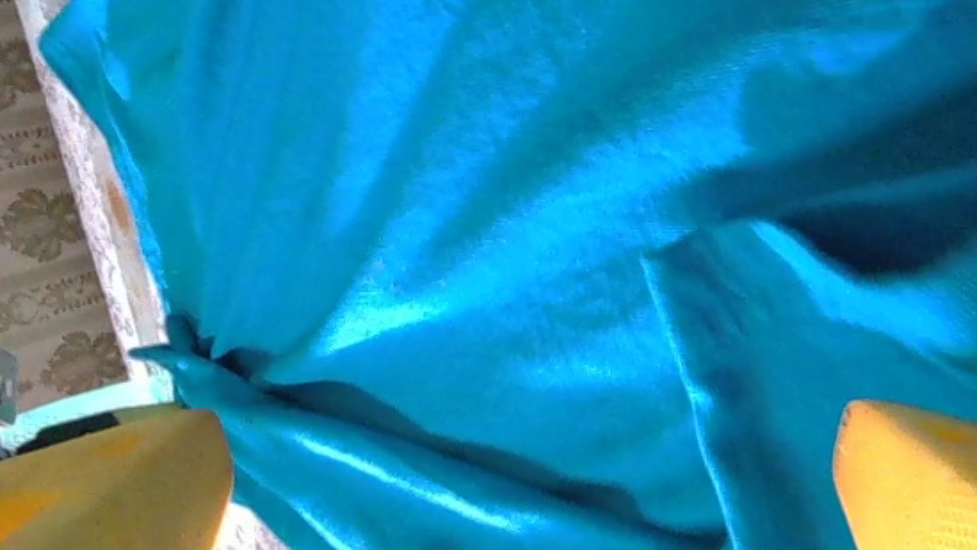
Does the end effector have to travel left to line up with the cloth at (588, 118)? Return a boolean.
false

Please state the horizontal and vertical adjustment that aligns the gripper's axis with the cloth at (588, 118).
1.2 centimeters to the right / 2.3 centimeters up

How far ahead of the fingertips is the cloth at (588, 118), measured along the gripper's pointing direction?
~6.1 centimeters

